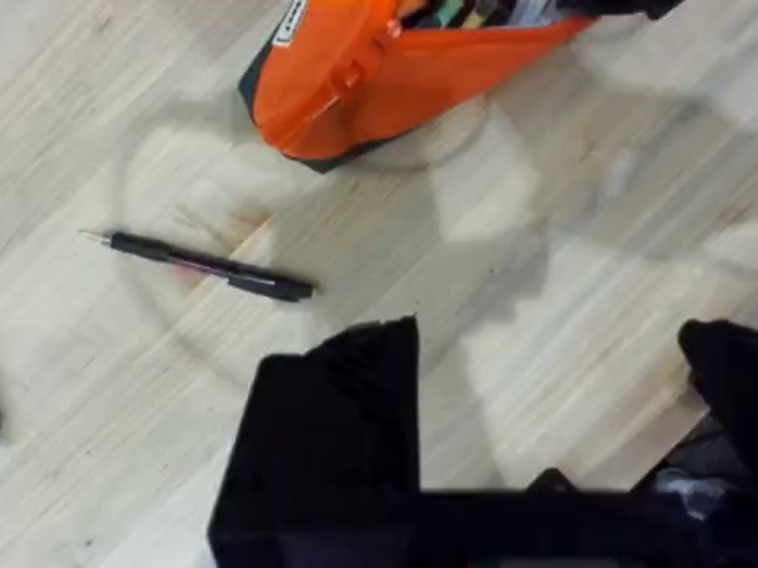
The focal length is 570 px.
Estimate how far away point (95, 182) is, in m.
0.357
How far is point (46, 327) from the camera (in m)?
0.367
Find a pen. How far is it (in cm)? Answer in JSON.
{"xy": [251, 278], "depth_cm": 38.0}
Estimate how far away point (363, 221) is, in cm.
39.6
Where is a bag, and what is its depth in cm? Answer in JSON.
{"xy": [352, 78], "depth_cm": 29.3}
